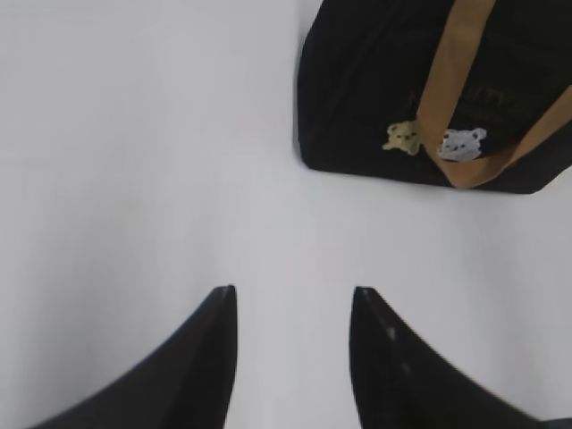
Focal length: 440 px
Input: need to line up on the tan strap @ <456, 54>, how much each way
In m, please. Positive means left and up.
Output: -0.110, 0.057
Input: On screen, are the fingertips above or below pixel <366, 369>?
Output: above
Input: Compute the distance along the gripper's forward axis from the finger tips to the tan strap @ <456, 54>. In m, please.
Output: 0.212
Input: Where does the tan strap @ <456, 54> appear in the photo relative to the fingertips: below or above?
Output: above
